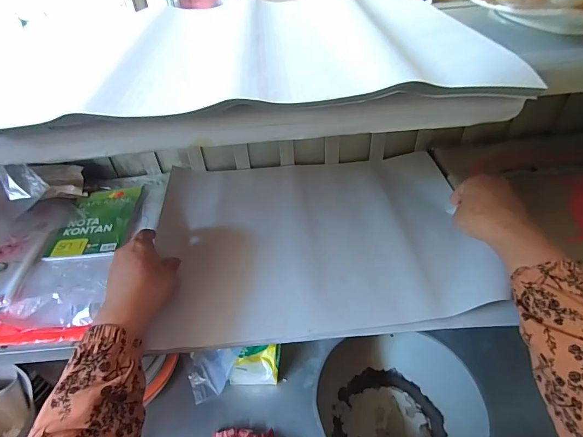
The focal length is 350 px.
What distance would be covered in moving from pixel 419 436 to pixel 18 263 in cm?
88.0

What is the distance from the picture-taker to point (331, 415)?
854 millimetres

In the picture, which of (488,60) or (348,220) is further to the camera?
(348,220)

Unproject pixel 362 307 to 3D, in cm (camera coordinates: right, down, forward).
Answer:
(8.0, 10.1, 39.5)

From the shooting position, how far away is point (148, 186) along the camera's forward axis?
60.2cm

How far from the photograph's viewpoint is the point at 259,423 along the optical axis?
0.71 meters

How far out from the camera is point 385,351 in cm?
95.2

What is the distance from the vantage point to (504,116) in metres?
0.30

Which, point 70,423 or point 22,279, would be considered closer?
point 70,423

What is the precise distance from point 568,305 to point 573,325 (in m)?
0.02

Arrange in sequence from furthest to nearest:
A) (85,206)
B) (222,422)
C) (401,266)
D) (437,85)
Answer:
(222,422) → (85,206) → (401,266) → (437,85)

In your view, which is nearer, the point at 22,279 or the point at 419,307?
the point at 419,307

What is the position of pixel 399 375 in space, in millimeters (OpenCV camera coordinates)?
(287, 420, 924)

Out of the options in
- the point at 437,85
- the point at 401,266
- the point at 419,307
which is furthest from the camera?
the point at 401,266

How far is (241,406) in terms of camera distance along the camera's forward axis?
742 mm

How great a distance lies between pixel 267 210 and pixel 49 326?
1.036 feet

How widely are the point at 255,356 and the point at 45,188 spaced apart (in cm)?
49.1

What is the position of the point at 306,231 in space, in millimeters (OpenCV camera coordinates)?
(21, 19, 498)

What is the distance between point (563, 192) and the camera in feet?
1.66

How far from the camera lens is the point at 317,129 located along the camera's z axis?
0.29m

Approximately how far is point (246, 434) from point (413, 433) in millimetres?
412

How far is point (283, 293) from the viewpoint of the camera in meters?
0.42

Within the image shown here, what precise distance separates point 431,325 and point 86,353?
0.34m
